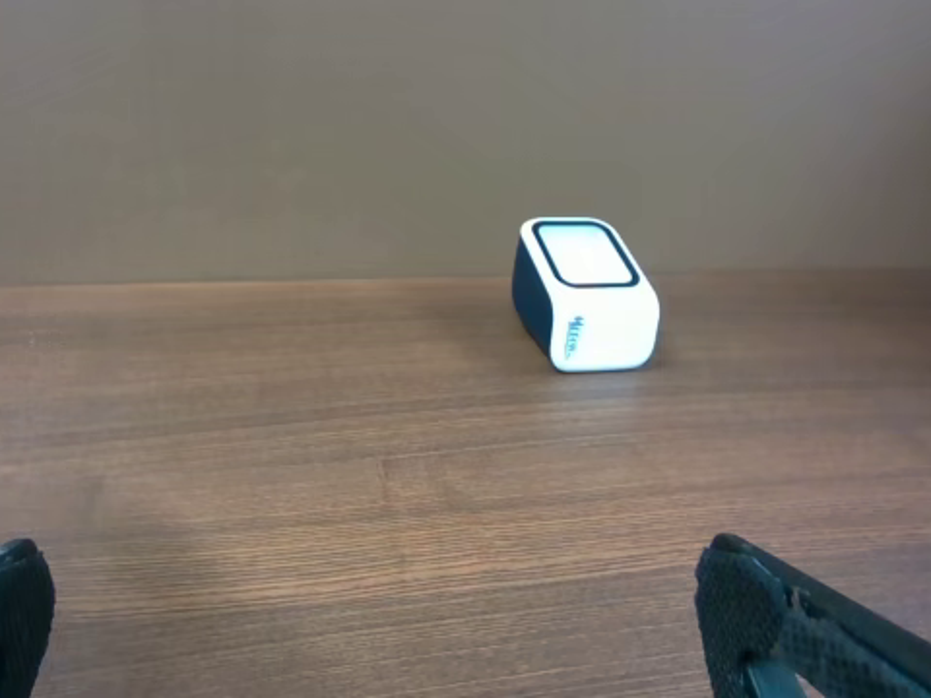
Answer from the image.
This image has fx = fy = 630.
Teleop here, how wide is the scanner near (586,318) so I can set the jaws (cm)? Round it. 12
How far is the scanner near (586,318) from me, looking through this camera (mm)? 469
